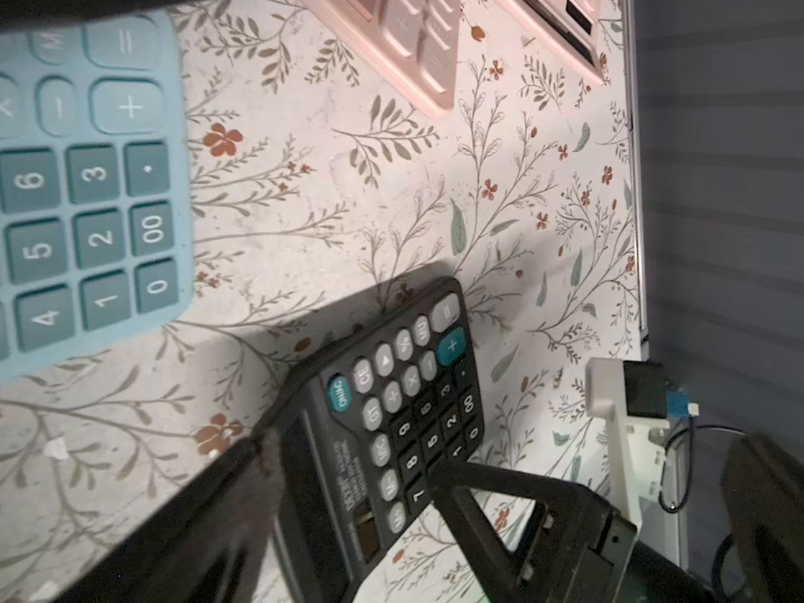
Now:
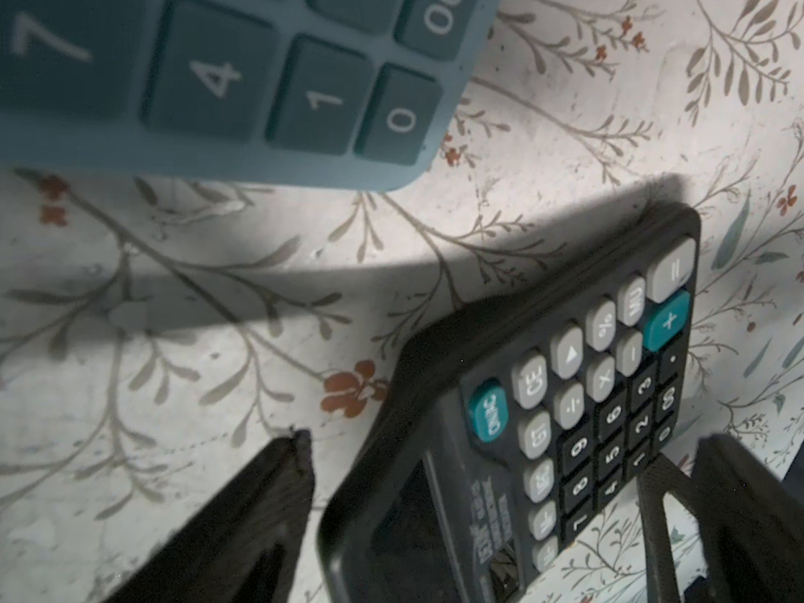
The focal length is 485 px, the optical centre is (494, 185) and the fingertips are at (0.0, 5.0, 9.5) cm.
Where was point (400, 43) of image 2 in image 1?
[137, 255]
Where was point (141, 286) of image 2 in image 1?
[55, 429]
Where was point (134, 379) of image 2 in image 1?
[71, 481]
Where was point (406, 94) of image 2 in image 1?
[154, 274]
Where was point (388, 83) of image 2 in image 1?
[140, 275]
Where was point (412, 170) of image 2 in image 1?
[179, 304]
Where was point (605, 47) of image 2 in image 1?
[284, 182]
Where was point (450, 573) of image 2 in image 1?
[331, 522]
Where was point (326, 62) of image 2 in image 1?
[99, 284]
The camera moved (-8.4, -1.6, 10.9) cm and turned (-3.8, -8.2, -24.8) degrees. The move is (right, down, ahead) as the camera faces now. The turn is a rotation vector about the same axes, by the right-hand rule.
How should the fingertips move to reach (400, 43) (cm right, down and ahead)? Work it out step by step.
In image 1: (137, 255)
Lens distortion: small
Corrected for the turn = (137, 255) rotated by (3.8, 8.2, 24.8) degrees = (242, 90)
Parallax in x = 242 - 400 = -158 px
Pixels from centre = 242 - 494 = -252 px
Depth = (focal length · move right - pixels from centre · move ahead) / parallax = (485 · (-8.4) - (-252) · 10.9) / (-158) = (-4074 - (-2746.8)) / (-158) = -1327.2 / (-158) = 8.4 cm
Right of the camera = (x - centre x) · depth / focal length = (400 - 494) · 8.4 / 485 = -1.6 cm
Down from the camera = (y - centre y) · depth / focal length = (43 - 185) · 8.4 / 485 = -2.5 cm
Offset = (right, down, depth) - fingertips = (-1.6, -2.5, 8.4) - (0.0, 5.0, 9.5) = (-1.6, -7.5, -1.1) cm
Is that point where the fingertips would close? no
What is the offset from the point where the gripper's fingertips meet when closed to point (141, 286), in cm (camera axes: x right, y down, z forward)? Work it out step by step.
In image 1: (55, 429)
Lens distortion: small, but non-square pixels can throw off triangulation
Depth ≈ 9.3 cm
Right of the camera = (x - centre x) · depth / focal length = (141 - 494) · 9.3 / 485 = -6.8 cm
Down from the camera = (y - centre y) · depth / focal length = (286 - 185) · 9.3 / 485 = 1.9 cm
Offset = (right, down, depth) - fingertips = (-6.8, 1.9, 9.3) - (0.0, 5.0, 9.5) = (-6.8, -3.1, -0.2) cm
Is that point where the fingertips would close? no
